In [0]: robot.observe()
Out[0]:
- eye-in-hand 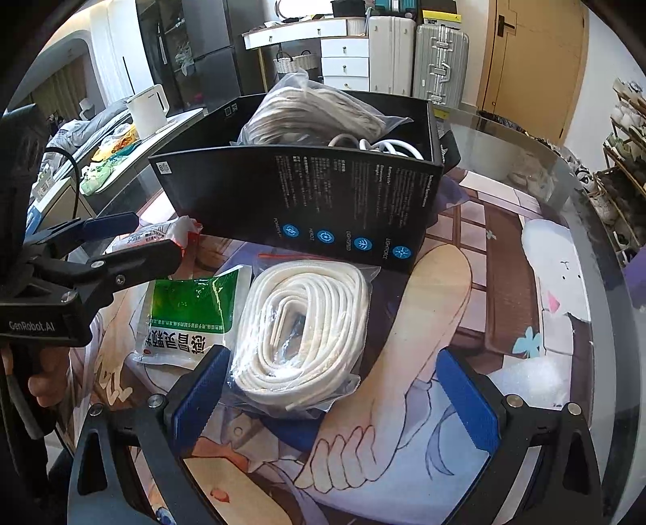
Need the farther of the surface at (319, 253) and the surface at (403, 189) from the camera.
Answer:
the surface at (319, 253)
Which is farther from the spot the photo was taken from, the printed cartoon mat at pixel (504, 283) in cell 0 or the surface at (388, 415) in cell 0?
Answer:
the printed cartoon mat at pixel (504, 283) in cell 0
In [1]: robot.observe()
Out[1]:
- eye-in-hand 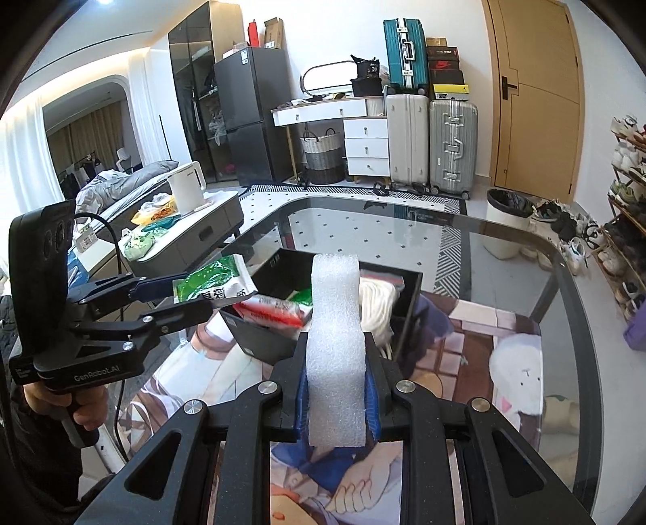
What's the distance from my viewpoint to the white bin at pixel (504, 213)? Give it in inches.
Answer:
34.3 in
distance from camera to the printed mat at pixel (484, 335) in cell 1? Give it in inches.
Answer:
10.0 in
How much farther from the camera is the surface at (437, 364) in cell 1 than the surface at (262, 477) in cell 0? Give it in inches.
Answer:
6.0 in
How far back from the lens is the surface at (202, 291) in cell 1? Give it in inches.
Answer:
6.3 in
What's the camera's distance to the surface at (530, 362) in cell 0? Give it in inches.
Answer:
4.2 in
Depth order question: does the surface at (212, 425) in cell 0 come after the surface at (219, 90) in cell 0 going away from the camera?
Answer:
no
